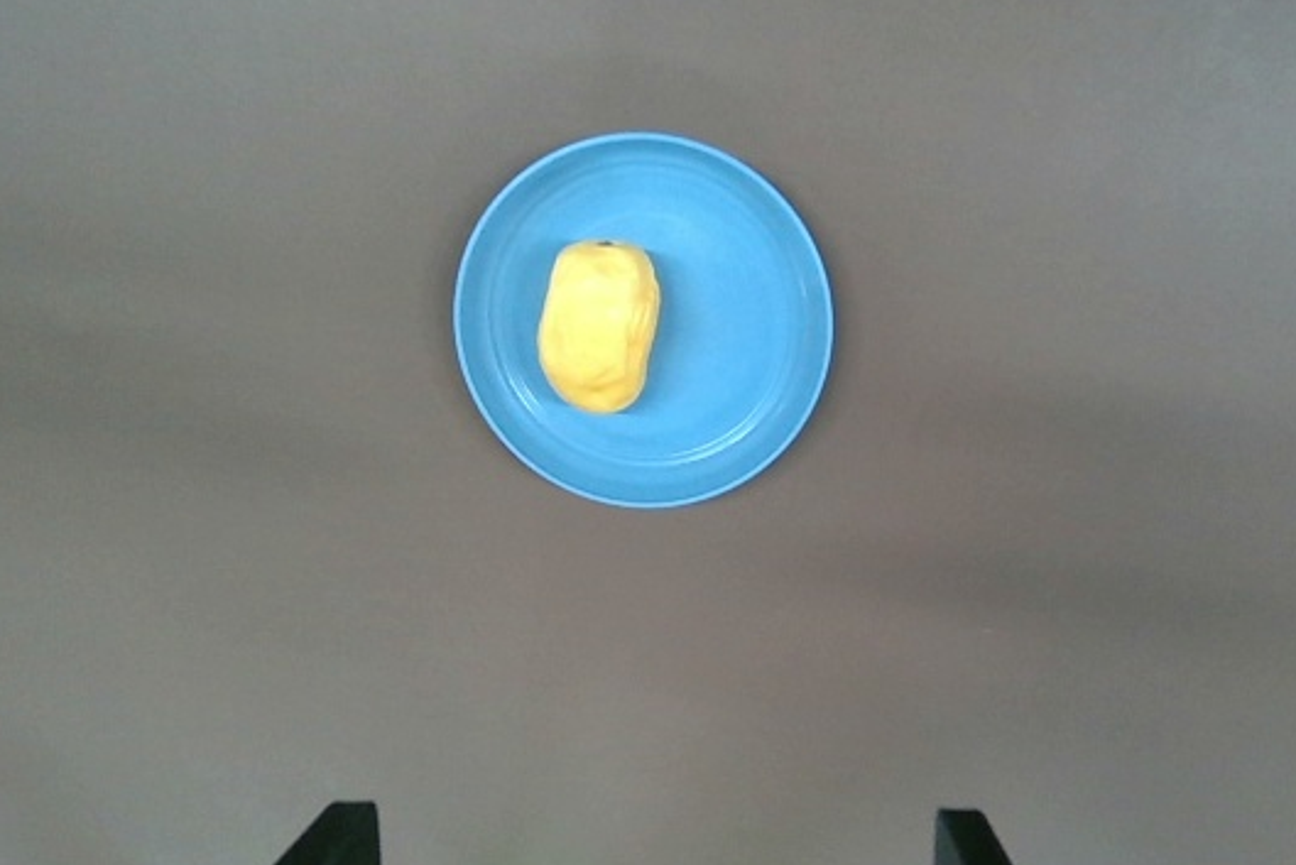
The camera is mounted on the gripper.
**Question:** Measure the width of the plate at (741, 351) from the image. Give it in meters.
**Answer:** approx. 0.20 meters

